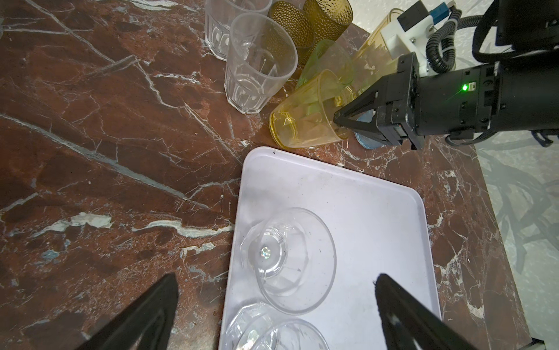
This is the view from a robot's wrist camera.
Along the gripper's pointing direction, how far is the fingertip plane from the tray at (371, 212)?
0.224 m

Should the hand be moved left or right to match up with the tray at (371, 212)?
Right

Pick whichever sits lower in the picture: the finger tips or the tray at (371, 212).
The finger tips

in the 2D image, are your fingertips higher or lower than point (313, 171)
Lower

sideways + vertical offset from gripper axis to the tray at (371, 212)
0.171 m to the right, 0.128 m down

